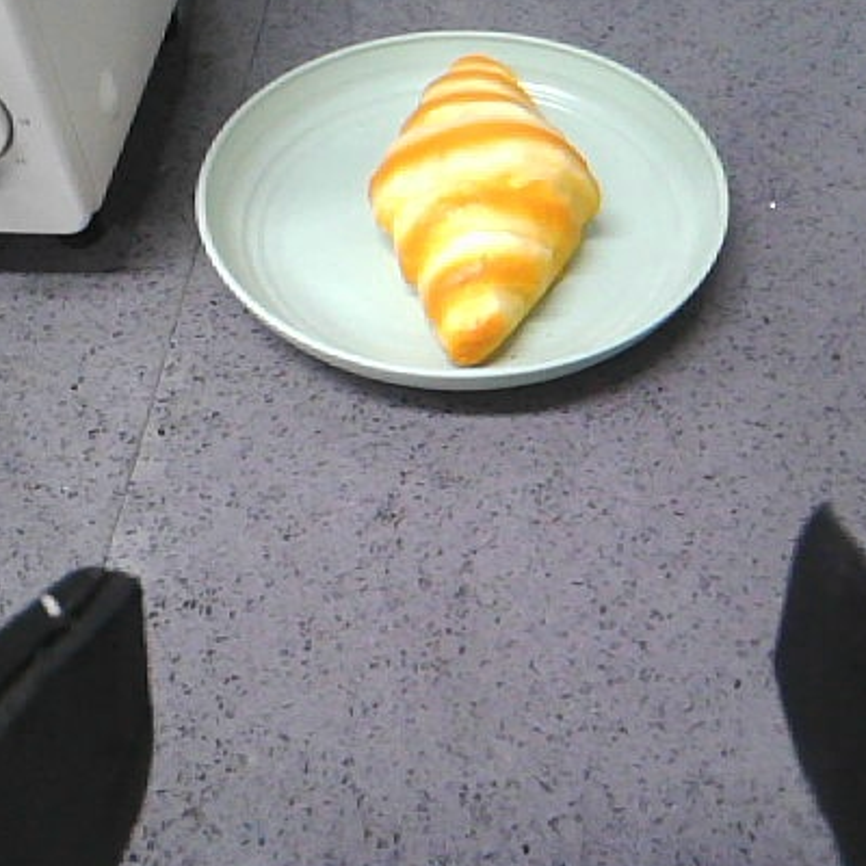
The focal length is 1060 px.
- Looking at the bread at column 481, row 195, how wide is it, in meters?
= 0.074
